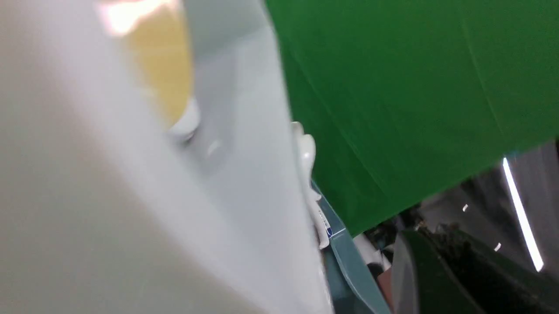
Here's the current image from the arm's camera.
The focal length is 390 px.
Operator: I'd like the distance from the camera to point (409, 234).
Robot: 11.1 cm
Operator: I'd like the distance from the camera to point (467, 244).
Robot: 10.2 cm
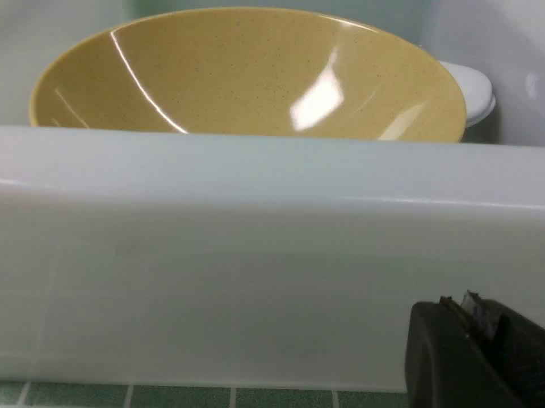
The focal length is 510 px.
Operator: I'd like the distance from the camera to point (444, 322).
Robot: 10.2 cm
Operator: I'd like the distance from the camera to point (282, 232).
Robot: 12.7 cm
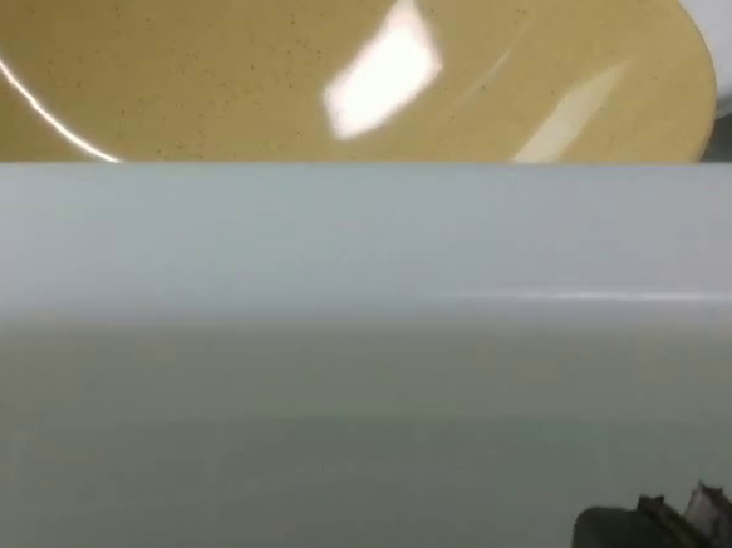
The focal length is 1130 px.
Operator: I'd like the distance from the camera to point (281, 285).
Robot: 12.7 cm
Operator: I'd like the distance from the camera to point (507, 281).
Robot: 13.1 cm
